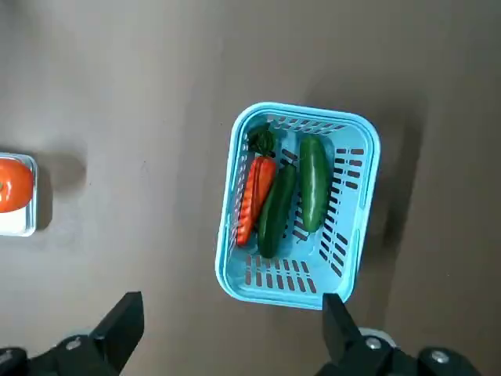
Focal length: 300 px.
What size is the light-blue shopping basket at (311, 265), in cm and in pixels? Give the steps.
Real size ≈ 27.2 cm
Edge pixels: (283, 305), (310, 108)
Size in the image = √((310 - 283)² + (305 - 108)²) = 199 px
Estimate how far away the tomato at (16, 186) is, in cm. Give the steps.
Real size ≈ 7.7 cm
Edge pixels: (16, 160), (16, 209)
Size in the image = 209 - 160 = 49 px
Distance from the camera = focal length · real size / size in the image = 300 · 7.7 / 49 = 47.1 cm
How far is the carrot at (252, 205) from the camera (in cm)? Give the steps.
Real size ≈ 16.6 cm
Edge pixels: (242, 245), (266, 157)
Size in the image = √((266 - 242)² + (245 - 157)²) = 91 px
Distance from the camera = focal length · real size / size in the image = 300 · 16.6 / 91 = 54.7 cm
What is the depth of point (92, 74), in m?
0.528
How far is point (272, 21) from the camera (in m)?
0.519
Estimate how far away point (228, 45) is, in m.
0.523
